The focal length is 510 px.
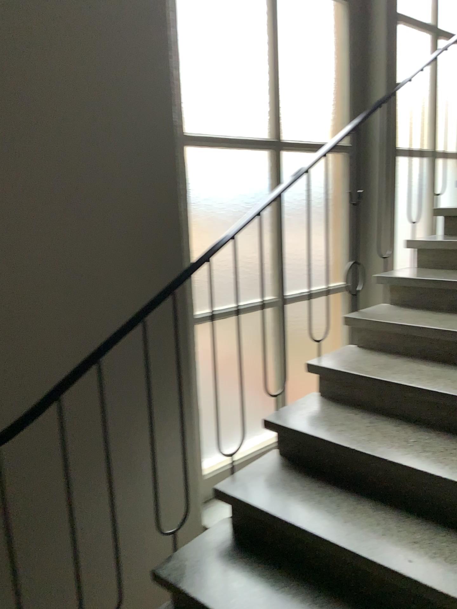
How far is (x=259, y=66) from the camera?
8.55 ft

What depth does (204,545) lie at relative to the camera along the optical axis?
1792 millimetres

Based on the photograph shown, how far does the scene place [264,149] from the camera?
2619 millimetres

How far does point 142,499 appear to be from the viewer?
2057 millimetres

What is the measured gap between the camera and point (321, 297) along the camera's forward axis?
332 centimetres

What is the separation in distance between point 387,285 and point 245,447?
1.15 meters

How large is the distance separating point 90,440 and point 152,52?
4.82 feet

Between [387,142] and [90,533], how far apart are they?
7.91ft

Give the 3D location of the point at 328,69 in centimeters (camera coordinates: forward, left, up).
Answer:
(295, -59, 133)

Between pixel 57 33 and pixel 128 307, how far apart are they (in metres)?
0.96

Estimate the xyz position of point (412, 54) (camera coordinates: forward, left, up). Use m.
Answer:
(3.64, -1.32, 1.75)

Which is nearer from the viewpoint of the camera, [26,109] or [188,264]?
[26,109]

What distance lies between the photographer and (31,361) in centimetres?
173

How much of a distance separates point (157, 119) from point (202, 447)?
150cm

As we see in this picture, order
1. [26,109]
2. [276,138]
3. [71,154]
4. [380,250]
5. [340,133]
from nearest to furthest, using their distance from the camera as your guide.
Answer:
[26,109]
[71,154]
[276,138]
[340,133]
[380,250]

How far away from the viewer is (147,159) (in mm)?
1932

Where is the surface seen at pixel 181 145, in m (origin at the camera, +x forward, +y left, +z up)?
(2.05, 0.19, 0.62)

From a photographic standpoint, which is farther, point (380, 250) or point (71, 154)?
point (380, 250)

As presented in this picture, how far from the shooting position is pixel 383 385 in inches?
80.6

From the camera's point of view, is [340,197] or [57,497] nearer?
[57,497]

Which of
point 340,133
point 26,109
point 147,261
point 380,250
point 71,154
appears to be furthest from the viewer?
point 380,250

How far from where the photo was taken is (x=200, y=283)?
2.43m

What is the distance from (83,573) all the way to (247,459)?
1026 mm
